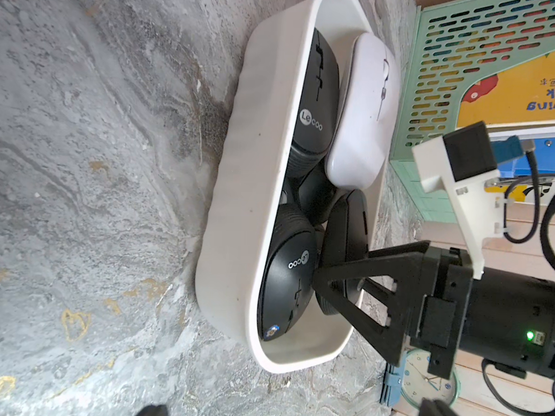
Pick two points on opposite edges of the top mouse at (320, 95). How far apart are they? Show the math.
Physical size ≈ 8.6 cm
Opposite edges: (306, 173), (329, 46)
Size in pixels = √((329 − 306)² + (173 − 46)²) = 129 px
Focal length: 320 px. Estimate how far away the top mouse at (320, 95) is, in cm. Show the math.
Distance = focal length × physical size ÷ size in pixels = 320 × 8.6 ÷ 129 = 21.3 cm
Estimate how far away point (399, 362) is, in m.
0.187
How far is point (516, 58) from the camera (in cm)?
42.8
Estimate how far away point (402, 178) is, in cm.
54.8
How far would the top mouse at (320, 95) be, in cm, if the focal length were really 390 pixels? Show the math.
Distance = focal length × physical size ÷ size in pixels = 390 × 8.6 ÷ 129 = 26.0 cm
